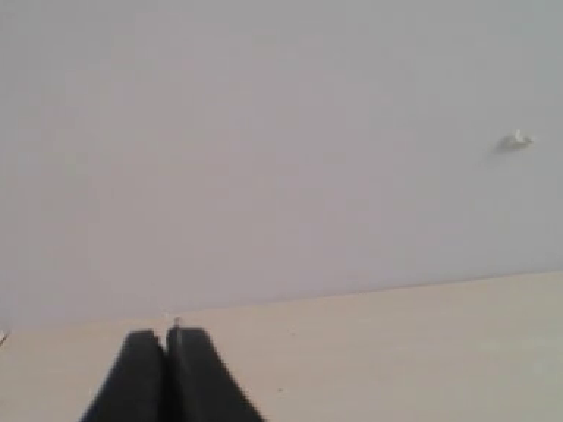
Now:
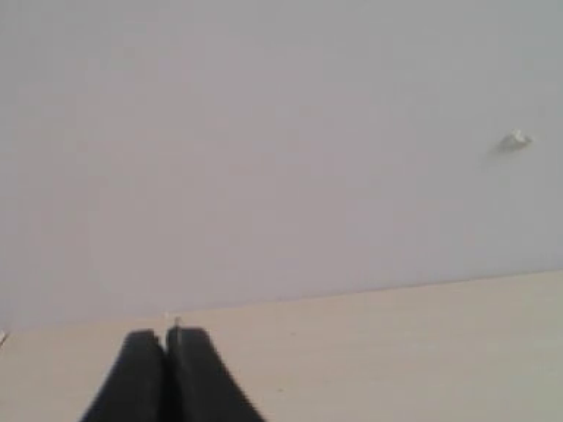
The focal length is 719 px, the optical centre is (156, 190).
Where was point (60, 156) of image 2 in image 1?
[60, 155]
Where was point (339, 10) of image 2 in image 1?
[339, 11]
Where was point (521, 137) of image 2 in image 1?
[521, 137]
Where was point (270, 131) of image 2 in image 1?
[270, 131]
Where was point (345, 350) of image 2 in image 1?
[344, 351]
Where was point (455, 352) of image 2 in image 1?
[454, 352]
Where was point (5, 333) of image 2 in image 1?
[4, 332]
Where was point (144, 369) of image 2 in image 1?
on the gripper
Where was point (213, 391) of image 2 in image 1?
on the gripper
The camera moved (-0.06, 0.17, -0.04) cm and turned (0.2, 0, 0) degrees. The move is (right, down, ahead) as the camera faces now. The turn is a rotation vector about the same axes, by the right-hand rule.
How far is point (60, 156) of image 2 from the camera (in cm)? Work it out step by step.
Same point in image 1: (60, 155)
Lens distortion: small
Without the rotation = (60, 155) rotated by (-0.2, 0, 0) degrees = (60, 158)
Parallax in y = 158 - 156 = 2 px, too small to triangulate
Depth: about 67.9 cm
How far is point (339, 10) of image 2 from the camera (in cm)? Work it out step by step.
Same point in image 1: (339, 11)
Lens distortion: small
Without the rotation = (339, 11) rotated by (-0.2, 0, 0) degrees = (339, 14)
Parallax in y = 14 - 10 = 4 px, too small to triangulate
Depth: about 59.1 cm
